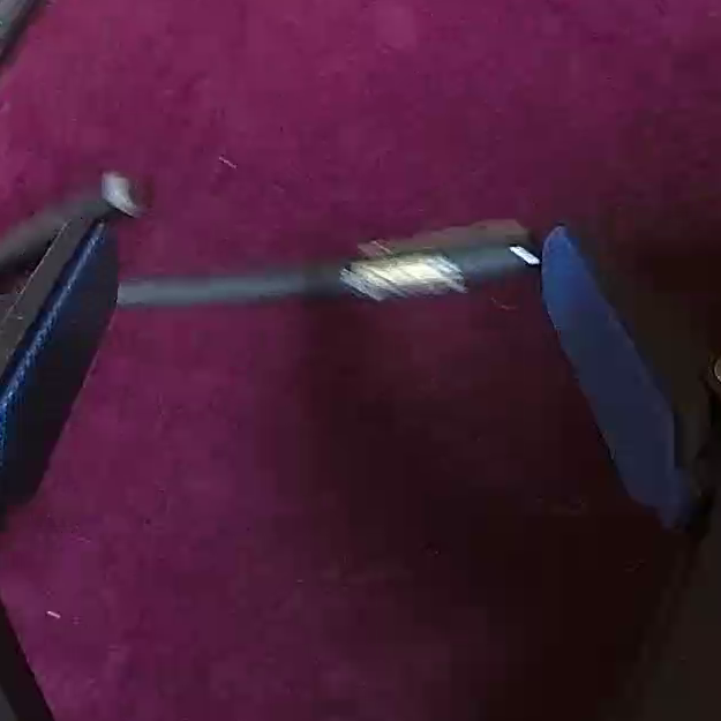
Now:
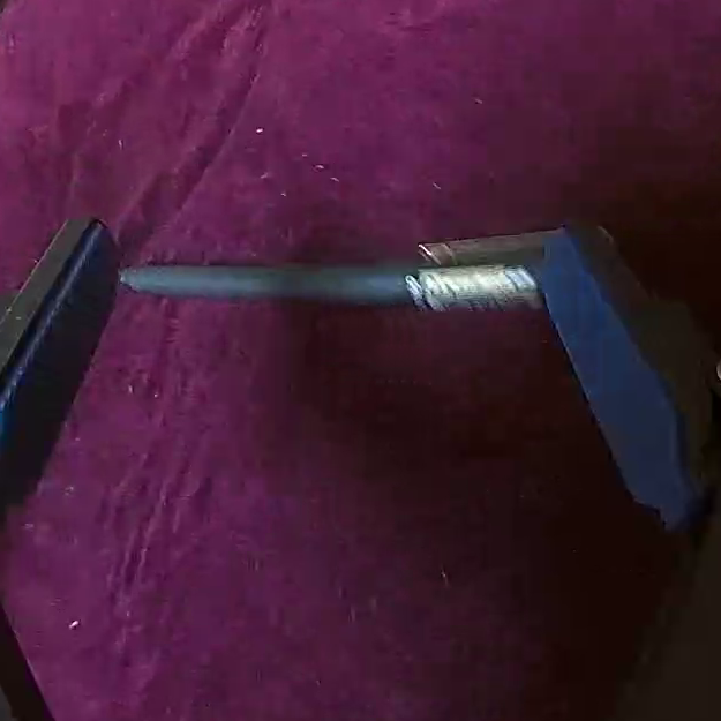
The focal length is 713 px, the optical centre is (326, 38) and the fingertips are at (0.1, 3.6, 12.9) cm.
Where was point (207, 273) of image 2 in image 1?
[199, 286]
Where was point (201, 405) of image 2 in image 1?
[192, 409]
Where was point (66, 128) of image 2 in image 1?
[60, 176]
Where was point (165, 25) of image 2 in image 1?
[149, 81]
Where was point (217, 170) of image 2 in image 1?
[197, 203]
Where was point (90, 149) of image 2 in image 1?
[81, 193]
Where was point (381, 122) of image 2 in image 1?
[339, 153]
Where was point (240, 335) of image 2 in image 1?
[225, 343]
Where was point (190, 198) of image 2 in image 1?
[174, 228]
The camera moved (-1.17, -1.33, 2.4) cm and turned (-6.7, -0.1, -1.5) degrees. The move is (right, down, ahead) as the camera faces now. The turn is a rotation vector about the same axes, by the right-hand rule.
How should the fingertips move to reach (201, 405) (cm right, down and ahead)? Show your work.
Match in image 1: (192, 409)
Lens distortion: noticeable, but triangulation still works here
Corrected for the turn = (192, 409) rotated by (6.7, 0.1, 1.5) degrees = (192, 305)
Shift in y = 305 − 405 = -100 px
Pixels from centre = 305 − 38 = 267 px
Depth = (focal length × move down − pixels from centre × move ahead) / shift = (713 × (-1.33) − 267 × 2.4) / (-100) = (-948.29 − 640.8) / (-100) = -1589.09 / (-100) = 15.9 cm
Right of the camera ≈ -3.1 cm
Down from the camera ≈ 9.2 cm
From the fingertips = (right, down, depth) − fingertips = (-3.1, 9.2, 15.9) − (0.1, 3.6, 12.9) = (-3.2, 5.6, 3.0) cm
Between the fingers? no
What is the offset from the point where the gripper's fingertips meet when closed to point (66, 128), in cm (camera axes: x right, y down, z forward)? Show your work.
Match in image 1: (60, 176)
Lens distortion: too large to triangulate
Estimated depth ≈ 26.5 cm
Right of the camera ≈ -10.2 cm
Down from the camera ≈ 3.5 cm
From the fingertips = (right, down, depth) − fingertips = (-10.2, 3.5, 26.5) − (0.1, 3.6, 12.9) = (-10.3, -0.1, 13.6) cm
Between the fingers? no
